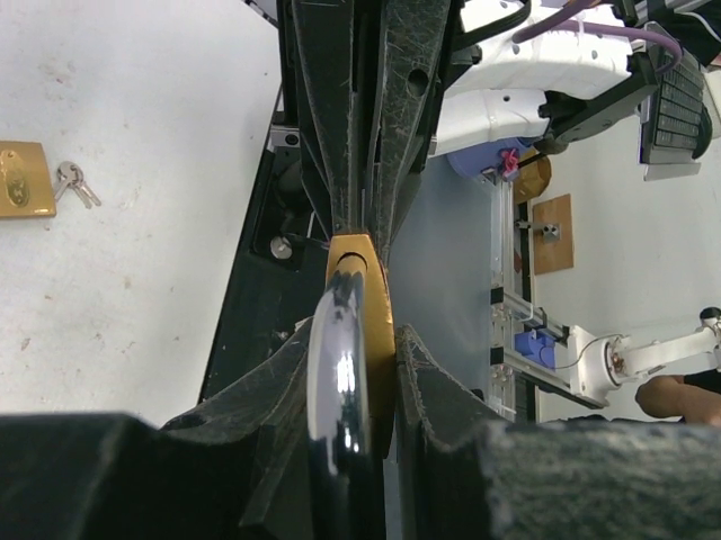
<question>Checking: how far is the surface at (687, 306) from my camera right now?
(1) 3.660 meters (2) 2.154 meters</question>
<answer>(2) 2.154 meters</answer>
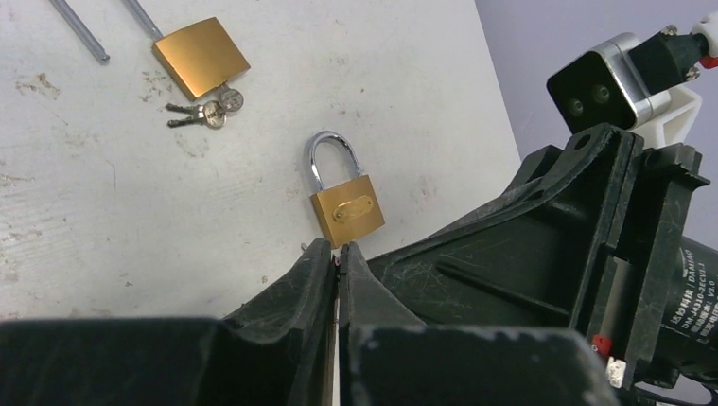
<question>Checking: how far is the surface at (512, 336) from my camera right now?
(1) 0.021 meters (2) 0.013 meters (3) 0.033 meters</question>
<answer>(3) 0.033 meters</answer>
